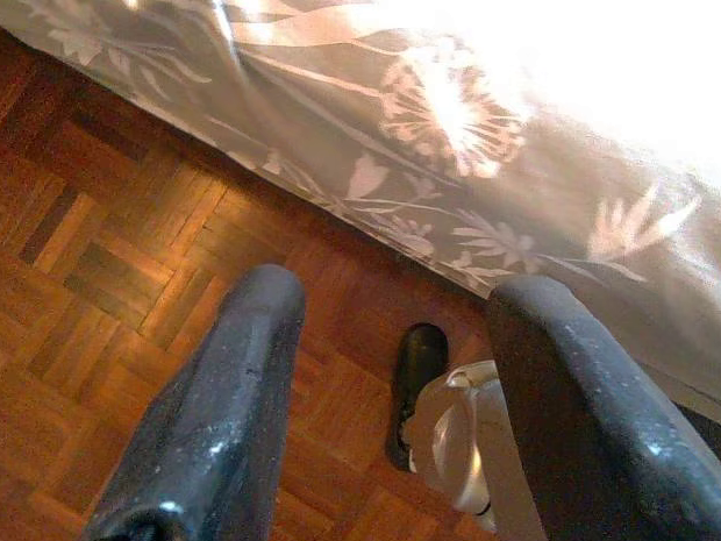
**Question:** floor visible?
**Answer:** Yes

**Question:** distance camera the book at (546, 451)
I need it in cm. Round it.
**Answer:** I don't see the book anywhere in the frame.

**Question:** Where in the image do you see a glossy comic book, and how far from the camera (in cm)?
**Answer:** I can't spot any glossy comic book.

